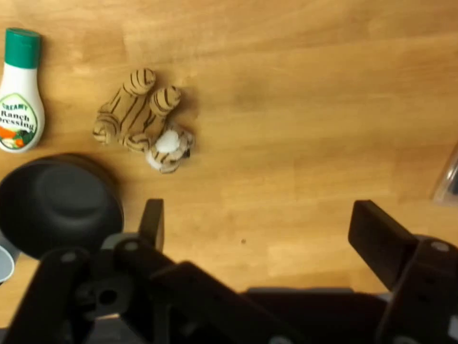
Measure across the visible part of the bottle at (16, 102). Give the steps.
Real size ≈ 14.8 cm
Opposite edges: (16, 28), (16, 152)
Size in pixels = 152 − 28 = 124 px
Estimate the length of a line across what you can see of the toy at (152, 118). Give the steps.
Real size ≈ 11.8 cm
Opposite edges: (111, 99), (194, 139)
Size in pixels = √((194 − 111)² + (139 − 99)²) = 92 px
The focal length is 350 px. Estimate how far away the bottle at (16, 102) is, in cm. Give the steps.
Distance from the camera = focal length × real size ÷ size in pixels = 350 × 14.8 ÷ 124 = 41.8 cm
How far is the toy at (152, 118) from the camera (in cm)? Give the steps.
Distance from the camera = focal length × real size ÷ size in pixels = 350 × 11.8 ÷ 92 = 44.9 cm
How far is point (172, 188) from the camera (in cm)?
52.6
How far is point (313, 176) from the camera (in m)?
0.522
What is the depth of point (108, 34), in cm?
42.4
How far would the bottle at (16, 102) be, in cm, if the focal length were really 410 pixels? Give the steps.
Distance from the camera = focal length × real size ÷ size in pixels = 410 × 14.8 ÷ 124 = 48.9 cm
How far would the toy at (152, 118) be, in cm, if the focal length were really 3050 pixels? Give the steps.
Distance from the camera = focal length × real size ÷ size in pixels = 3050 × 11.8 ÷ 92 = 391.2 cm
